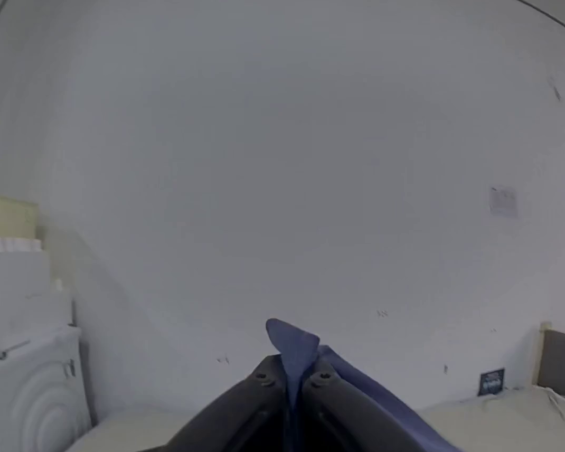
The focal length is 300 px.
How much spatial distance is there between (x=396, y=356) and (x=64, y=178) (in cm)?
170.5

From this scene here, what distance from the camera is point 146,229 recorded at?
115.7 cm

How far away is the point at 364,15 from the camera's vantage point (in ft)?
4.24

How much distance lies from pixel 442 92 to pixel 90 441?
2.12 metres

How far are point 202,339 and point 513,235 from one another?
1.54 meters

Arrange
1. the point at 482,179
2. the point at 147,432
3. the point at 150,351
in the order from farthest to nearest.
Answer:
the point at 482,179 → the point at 150,351 → the point at 147,432

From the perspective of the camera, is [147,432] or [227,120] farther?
[227,120]

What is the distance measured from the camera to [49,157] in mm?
1172

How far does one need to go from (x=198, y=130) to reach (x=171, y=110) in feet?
0.56

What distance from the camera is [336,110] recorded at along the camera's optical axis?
4.033ft

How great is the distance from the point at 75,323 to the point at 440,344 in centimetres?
164.8

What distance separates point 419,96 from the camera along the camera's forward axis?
1.26 m

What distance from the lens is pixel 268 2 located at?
49.82 inches

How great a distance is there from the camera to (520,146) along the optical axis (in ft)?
4.17

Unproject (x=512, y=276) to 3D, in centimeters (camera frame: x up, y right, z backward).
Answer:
(-25.4, 114.7, -119.7)

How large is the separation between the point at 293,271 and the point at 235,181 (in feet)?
1.40

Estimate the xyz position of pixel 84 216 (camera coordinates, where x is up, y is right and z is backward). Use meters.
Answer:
(0.041, -0.881, -1.154)

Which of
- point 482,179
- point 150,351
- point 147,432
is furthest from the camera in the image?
point 482,179

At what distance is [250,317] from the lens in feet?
3.74

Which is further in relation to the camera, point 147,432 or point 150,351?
point 150,351

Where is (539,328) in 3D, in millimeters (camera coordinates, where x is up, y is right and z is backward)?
(-550, 1358, -1139)

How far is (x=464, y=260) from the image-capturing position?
119.7 cm
